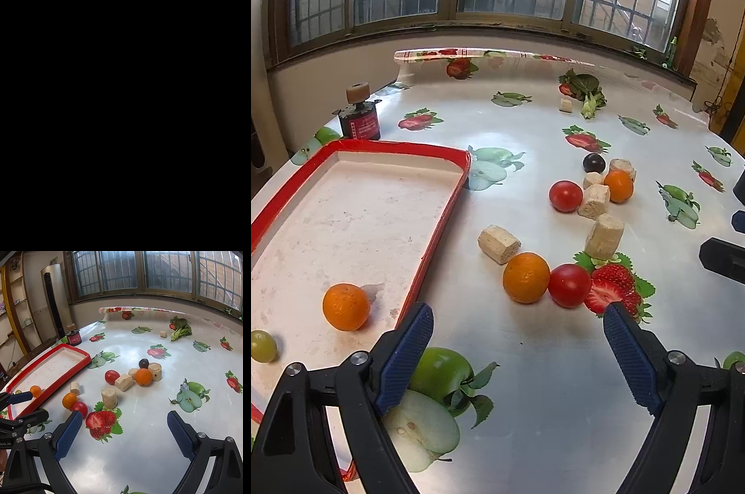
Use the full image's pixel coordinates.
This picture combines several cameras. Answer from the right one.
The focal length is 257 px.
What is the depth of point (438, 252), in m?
0.207
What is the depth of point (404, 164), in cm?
27.5
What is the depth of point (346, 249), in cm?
19.2
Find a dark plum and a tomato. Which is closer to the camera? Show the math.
Dark plum: at (594, 163), depth: about 29.7 cm
Tomato: at (569, 285), depth: about 17.4 cm
Depths: 17.4 < 29.7
Closer: tomato
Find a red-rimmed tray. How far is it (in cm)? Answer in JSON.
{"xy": [443, 221], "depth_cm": 20.2}
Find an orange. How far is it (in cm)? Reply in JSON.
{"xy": [526, 278], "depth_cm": 16.9}
